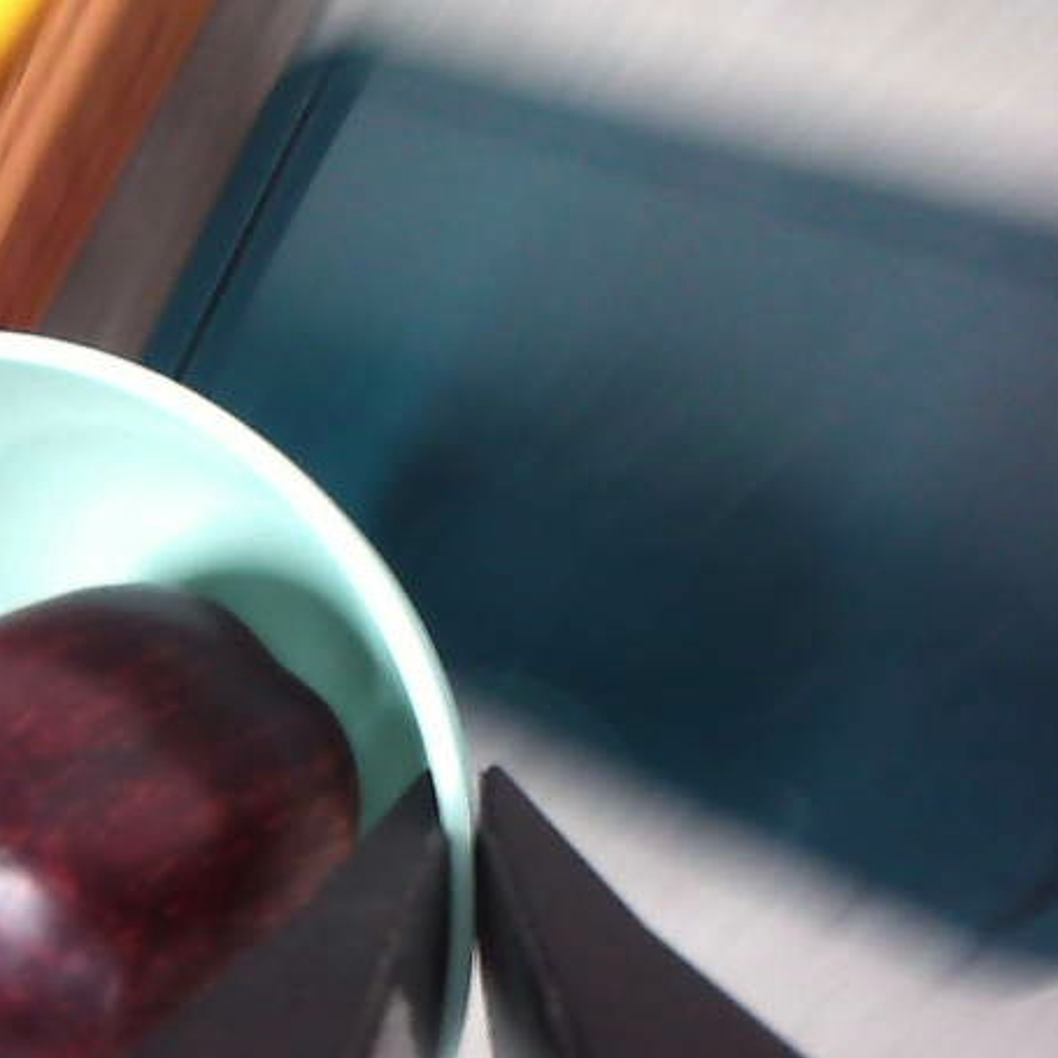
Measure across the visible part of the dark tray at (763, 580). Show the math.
Physical size ≈ 15.1 cm
Edge pixels: (618, 771), (777, 171)
Size in pixels = √((777 - 618)² + (771 - 171)²) = 621 px
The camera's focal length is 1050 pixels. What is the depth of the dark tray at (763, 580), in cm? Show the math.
Depth = focal length × physical size / size in pixels = 1050 × 15.1 / 621 = 25.5 cm
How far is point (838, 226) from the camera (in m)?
0.253
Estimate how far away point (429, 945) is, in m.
0.097
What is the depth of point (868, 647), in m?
0.232
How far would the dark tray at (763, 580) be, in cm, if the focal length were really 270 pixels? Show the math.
Depth = focal length × physical size / size in pixels = 270 × 15.1 / 621 = 6.6 cm
